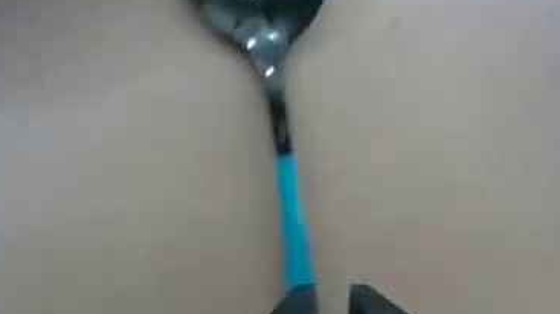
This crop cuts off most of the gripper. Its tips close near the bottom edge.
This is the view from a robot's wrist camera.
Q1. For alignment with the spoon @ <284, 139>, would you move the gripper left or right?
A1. left

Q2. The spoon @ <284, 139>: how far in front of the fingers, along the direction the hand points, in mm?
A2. approximately 43 millimetres

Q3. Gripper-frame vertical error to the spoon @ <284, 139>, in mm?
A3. up 30 millimetres

